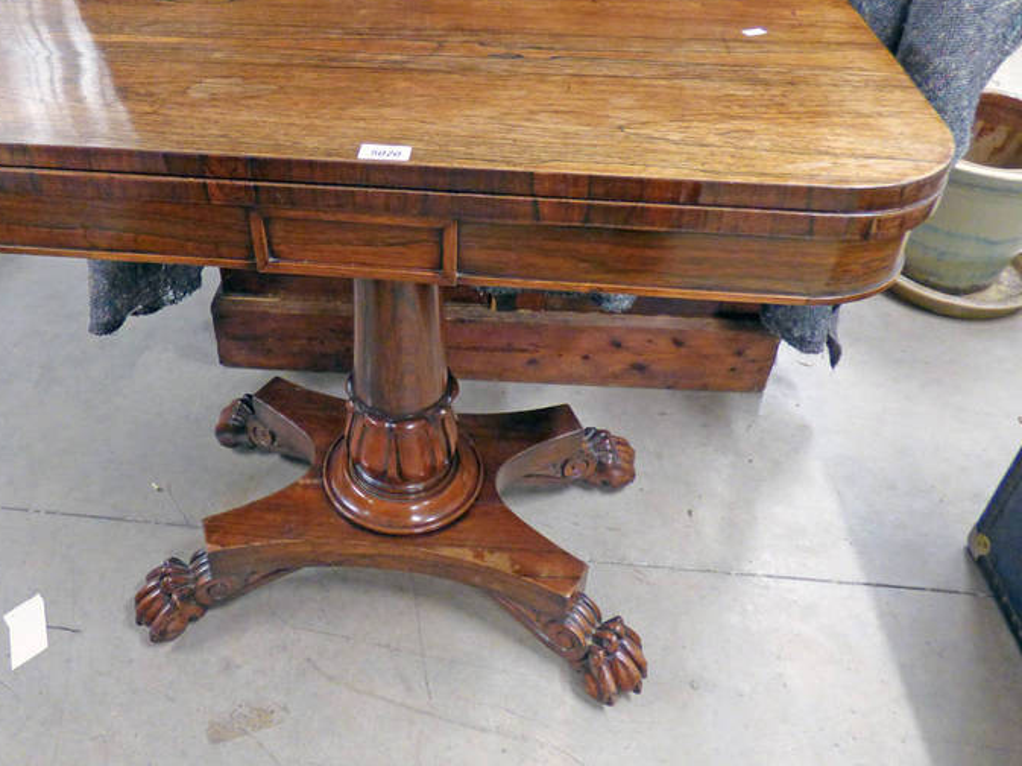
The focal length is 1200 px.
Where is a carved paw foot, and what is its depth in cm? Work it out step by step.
Position in the image: (589, 645)
Opposite edges: (492, 593), (641, 680)
Size in the image = √((641 - 492)² + (680 - 593)²) = 173 px
Real size ≈ 18.9 cm
Depth = focal length × real size / size in the image = 1200 × 18.9 / 173 = 131.1 cm
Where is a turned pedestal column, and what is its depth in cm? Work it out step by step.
Position in the image: (400, 420)
Opposite edges: (397, 283), (406, 532)
Size in the image = √((406 - 397)² + (532 - 283)²) = 249 px
Real size ≈ 28.2 cm
Depth = focal length × real size / size in the image = 1200 × 28.2 / 249 = 135.9 cm
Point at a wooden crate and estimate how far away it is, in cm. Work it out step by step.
Position in the image: (504, 333)
Opposite edges: (213, 315), (773, 351)
Size in the image = √((773 - 213)² + (351 - 315)²) = 561 px
Real size ≈ 79.3 cm
Depth = focal length × real size / size in the image = 1200 × 79.3 / 561 = 169.6 cm
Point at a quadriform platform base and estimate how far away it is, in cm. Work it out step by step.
Position in the image: (424, 543)
Opposite edges: (205, 520), (624, 484)
Size in the image = √((624 - 205)² + (520 - 484)²) = 421 px
Real size ≈ 48.6 cm
Depth = focal length × real size / size in the image = 1200 × 48.6 / 421 = 138.5 cm
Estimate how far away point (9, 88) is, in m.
1.03
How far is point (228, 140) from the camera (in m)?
0.97
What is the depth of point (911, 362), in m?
1.77
